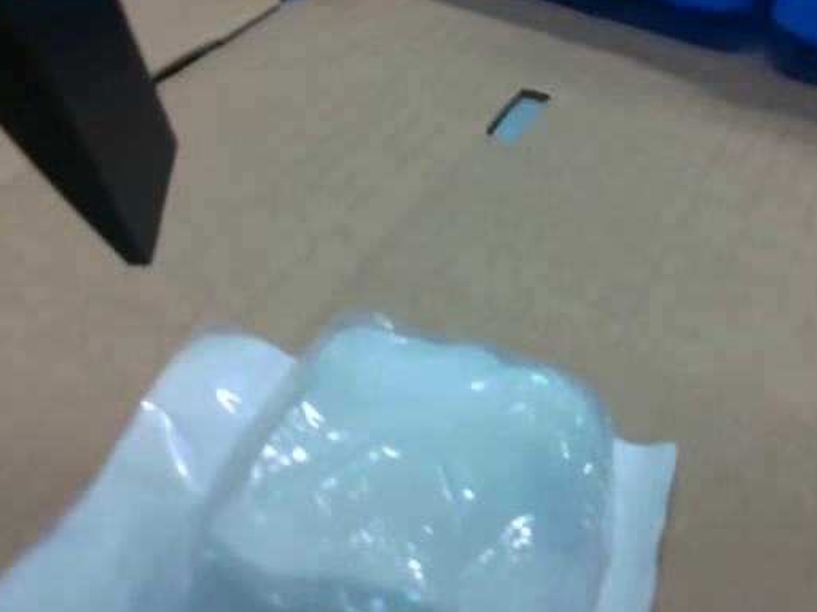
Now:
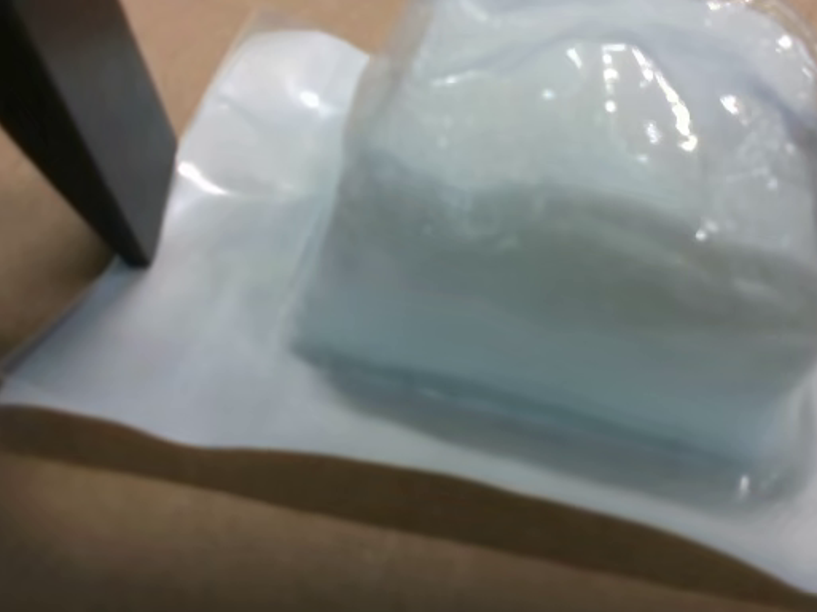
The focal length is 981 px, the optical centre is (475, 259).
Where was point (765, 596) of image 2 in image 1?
out of view
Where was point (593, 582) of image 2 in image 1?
out of view
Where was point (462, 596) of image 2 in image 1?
out of view
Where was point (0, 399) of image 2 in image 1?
out of view
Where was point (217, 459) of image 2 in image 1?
out of view
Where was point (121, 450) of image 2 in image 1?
out of view
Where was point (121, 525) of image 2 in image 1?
out of view
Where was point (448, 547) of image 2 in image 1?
out of view
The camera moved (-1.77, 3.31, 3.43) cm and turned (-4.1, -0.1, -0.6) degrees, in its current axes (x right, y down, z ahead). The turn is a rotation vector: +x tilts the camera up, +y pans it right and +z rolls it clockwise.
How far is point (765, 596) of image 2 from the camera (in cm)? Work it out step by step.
In image 1: out of view, so can't triangulate
Estimated depth ≈ 9.0 cm
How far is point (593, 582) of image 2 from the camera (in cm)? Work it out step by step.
In image 1: out of view, so can't triangulate
Estimated depth ≈ 8.9 cm
